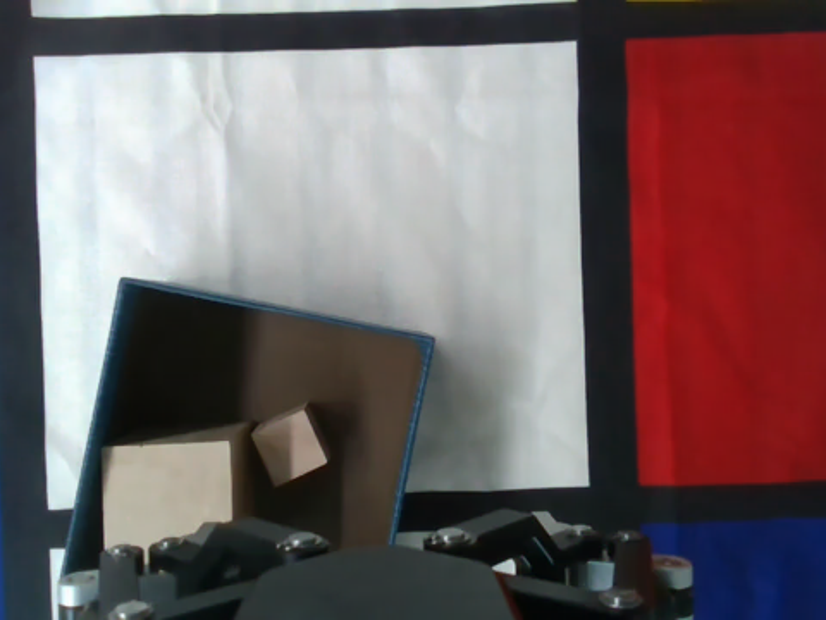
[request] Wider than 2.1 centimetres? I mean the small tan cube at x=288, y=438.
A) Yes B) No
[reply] A)
